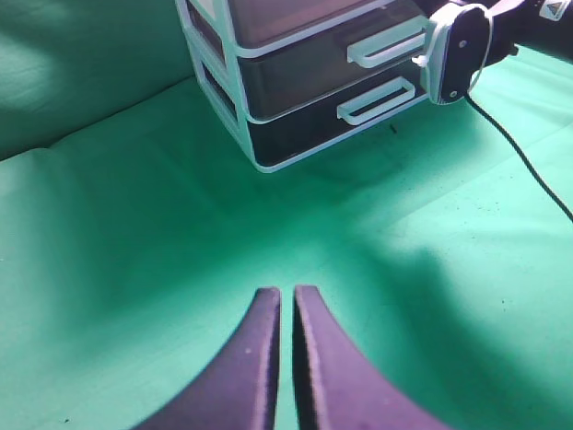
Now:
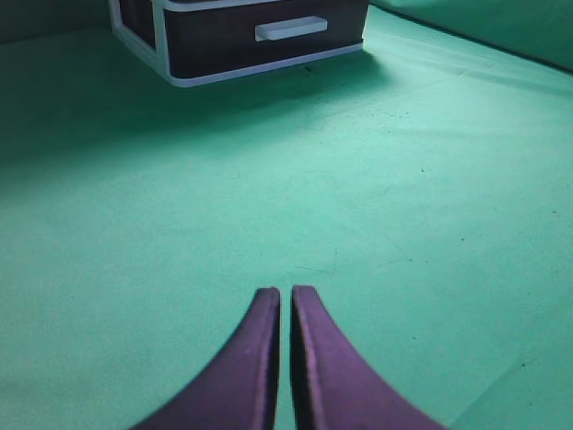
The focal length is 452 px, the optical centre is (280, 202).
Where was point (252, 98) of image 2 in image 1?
[335, 186]
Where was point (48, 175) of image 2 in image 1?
[166, 314]
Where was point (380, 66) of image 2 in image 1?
[474, 117]
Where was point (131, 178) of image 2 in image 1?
[230, 316]
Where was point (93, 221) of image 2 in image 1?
hidden
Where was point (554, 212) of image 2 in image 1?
out of view
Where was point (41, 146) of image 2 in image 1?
[157, 275]
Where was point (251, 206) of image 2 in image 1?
hidden
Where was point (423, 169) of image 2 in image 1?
[503, 300]
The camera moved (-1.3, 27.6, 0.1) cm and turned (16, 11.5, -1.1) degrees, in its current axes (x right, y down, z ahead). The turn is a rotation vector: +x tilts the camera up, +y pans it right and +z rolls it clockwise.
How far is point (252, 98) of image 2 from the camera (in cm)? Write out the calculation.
In image 1: (335, 186)
Lens distortion: small
Without the rotation = (335, 186) rotated by (-16, -11.5, 1.1) degrees = (243, 315)
Shift in y = 315 - 98 = 217 px
Pixels from centre = 315 - 202 = 113 px
Depth = (focal length × move down - pixels from centre × move ahead) / shift = (452 × 27.6 - 113 × 0.1) / 217 = (12475.2 - 11.3) / 217 = 12463.9 / 217 = 57.4 cm
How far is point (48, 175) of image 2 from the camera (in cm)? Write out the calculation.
In image 1: (166, 314)
Lens distortion: small
Without the rotation = (166, 314) rotated by (-16, -11.5, 1.1) degrees = (36, 475)
Shift in y = 475 - 175 = 300 px
Pixels from centre = 475 - 202 = 273 px
Depth = (focal length × move down - pixels from centre × move ahead) / shift = (452 × 27.6 - 273 × 0.1) / 300 = (12475.2 - 27.3) / 300 = 12447.9 / 300 = 41.5 cm
